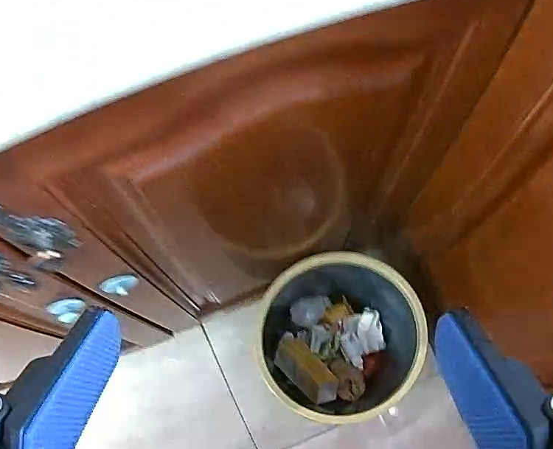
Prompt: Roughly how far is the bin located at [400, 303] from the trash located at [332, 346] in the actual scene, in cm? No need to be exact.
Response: 17 centimetres

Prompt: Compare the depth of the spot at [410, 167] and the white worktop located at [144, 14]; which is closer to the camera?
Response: the white worktop located at [144, 14]

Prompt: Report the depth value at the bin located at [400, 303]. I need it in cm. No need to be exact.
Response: 73 centimetres

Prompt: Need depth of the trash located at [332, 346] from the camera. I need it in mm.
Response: 824 millimetres

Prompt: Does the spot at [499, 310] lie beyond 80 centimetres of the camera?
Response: no

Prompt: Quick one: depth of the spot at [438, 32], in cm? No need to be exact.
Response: 28 centimetres

